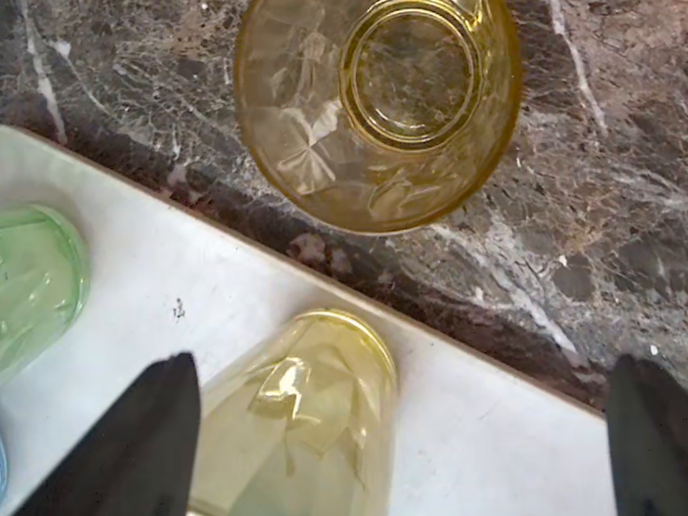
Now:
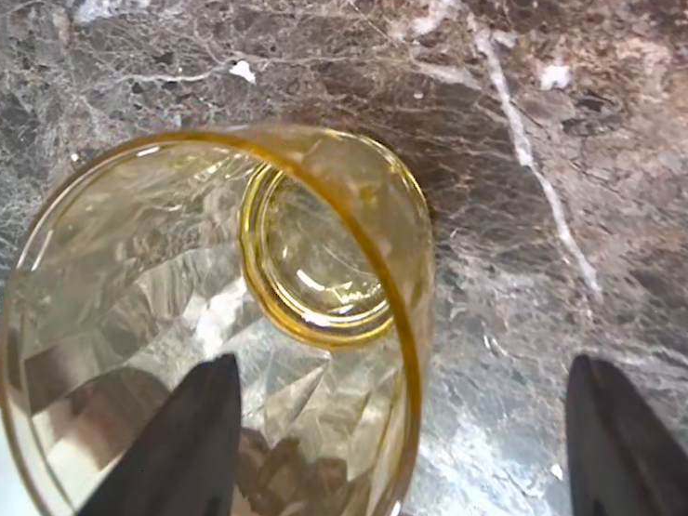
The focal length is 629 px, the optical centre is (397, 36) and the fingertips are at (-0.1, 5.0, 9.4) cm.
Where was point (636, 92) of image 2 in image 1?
out of view
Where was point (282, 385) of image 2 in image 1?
[362, 187]
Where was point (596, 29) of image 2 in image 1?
out of view
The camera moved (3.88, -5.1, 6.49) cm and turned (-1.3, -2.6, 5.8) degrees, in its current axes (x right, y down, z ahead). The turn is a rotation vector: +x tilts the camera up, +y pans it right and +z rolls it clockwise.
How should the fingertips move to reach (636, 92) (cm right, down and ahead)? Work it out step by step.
In image 1: out of view, so can't triangulate
Estimated depth ≈ 18.5 cm
Right of the camera ≈ 7.1 cm
Down from the camera ≈ 1.5 cm
From the fingertips = (right, down, depth) - fingertips = (7.1, 1.5, 18.5) - (-0.1, 5.0, 9.4) = (7.2, -3.5, 9.1) cm
If I closed now, would that point be between the fingertips? no
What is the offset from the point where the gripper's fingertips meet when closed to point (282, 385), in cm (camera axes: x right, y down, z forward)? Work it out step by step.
In image 1: (362, 187)
Lens distortion: small
Corrected for the turn = (362, 187) rotated by (1.3, 2.6, -5.8) degrees = (405, 173)
Disparity in y = 173 - 385 = -212 px
Pixels from centre = 173 - 36 = 137 px
Depth = (focal length * move down - pixels from centre * move ahead) / disparity = (629 * (-5.1) - 137 * 6.49) / (-212) = (-3207.9 - 889.13) / (-212) = -4097.03 / (-212) = 19.3 cm
Right of the camera ≈ -3.5 cm
Down from the camera ≈ 10.0 cm
From the fingertips = (right, down, depth) - fingertips = (-3.5, 10.0, 19.3) - (-0.1, 5.0, 9.4) = (-3.4, 5.0, 9.9) cm
If I closed now, would that point be between the fingertips? no
